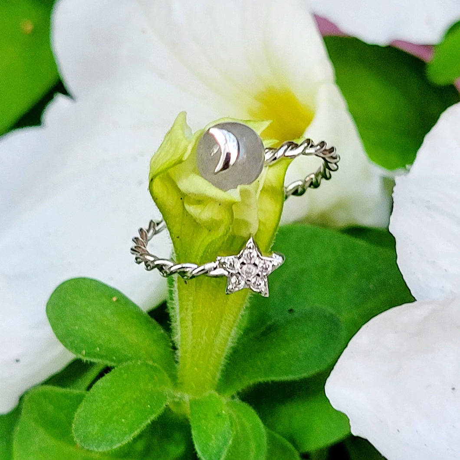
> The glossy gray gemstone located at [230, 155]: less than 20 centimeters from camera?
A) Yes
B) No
A
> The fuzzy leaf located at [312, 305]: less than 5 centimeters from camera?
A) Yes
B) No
B
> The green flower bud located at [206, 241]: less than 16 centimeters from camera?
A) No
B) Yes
B
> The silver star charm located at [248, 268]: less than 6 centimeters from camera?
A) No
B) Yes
A
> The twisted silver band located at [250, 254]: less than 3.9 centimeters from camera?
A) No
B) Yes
A
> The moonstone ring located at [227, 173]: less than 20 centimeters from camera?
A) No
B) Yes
B
